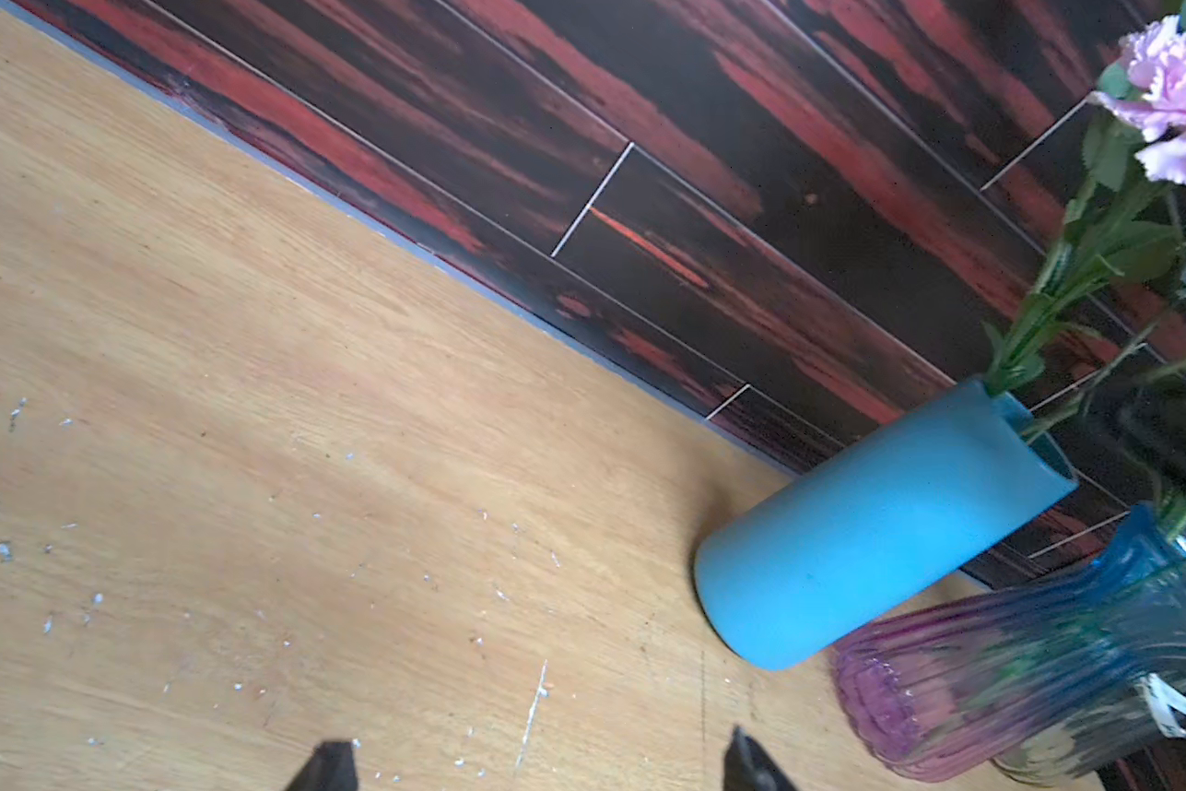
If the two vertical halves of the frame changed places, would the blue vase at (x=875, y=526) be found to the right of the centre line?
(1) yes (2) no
2
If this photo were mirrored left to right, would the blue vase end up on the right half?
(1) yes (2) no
2
